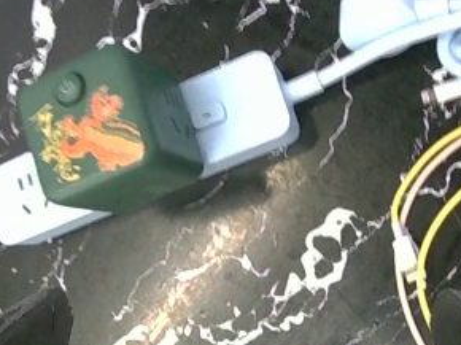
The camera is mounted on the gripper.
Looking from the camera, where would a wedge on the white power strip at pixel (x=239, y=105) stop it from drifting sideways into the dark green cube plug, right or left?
Left
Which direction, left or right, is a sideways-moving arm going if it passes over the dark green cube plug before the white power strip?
Right
